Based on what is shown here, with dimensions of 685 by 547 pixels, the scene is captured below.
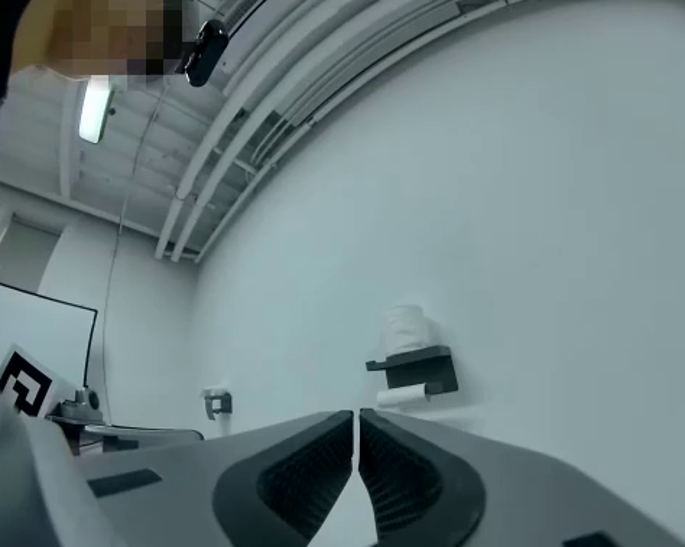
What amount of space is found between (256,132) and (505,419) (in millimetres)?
2024

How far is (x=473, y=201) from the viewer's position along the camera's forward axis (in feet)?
1.645

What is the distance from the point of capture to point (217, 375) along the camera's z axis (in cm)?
116.8

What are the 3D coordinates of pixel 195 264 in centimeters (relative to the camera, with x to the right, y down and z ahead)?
(-169.1, -13.2, 229.1)

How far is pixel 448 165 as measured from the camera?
1.920 feet

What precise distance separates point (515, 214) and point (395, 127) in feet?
2.047

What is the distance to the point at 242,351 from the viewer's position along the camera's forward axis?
1.024 meters

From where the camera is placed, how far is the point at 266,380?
82.0cm

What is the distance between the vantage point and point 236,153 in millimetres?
1313

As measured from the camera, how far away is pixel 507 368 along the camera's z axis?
0.336 metres

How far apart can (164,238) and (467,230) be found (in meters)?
2.364

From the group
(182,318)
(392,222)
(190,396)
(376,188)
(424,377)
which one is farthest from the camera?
(182,318)

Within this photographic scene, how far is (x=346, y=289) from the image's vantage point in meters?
0.687

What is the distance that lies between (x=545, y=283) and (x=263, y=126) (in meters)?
1.852

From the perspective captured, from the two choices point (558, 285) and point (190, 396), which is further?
point (190, 396)

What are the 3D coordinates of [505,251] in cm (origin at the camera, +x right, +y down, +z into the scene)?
(35.8, -5.6, 41.5)

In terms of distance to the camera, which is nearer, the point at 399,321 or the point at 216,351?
the point at 399,321
